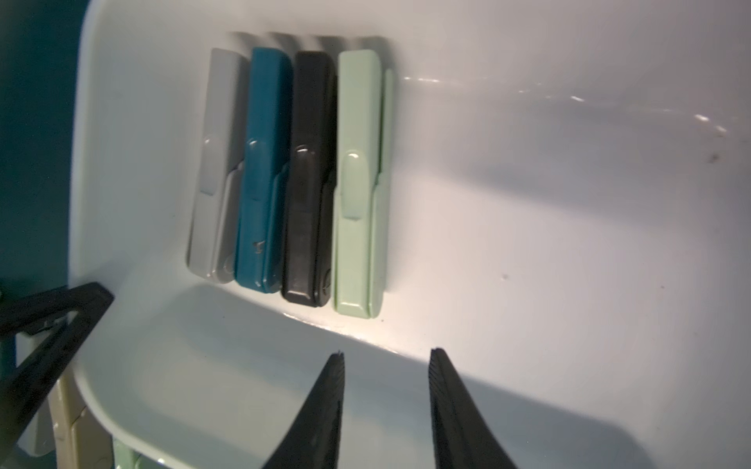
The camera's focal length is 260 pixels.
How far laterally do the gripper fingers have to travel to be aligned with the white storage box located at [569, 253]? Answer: right 10.7 cm
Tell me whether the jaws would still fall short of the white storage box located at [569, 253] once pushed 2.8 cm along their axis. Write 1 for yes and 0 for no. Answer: 1
